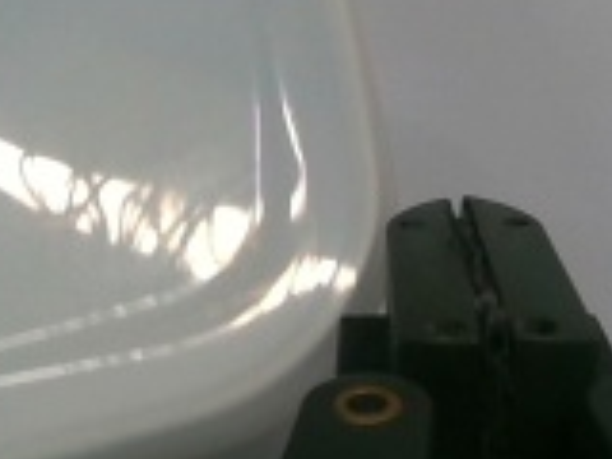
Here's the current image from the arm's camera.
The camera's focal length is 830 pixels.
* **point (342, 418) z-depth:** 2.8 in.
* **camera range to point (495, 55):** 7.3 in.
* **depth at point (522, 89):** 7.2 in.
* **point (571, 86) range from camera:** 7.1 in.
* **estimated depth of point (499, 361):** 3.1 in.
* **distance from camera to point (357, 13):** 7.4 in.
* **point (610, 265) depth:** 6.4 in.
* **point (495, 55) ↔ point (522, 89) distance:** 0.4 in.
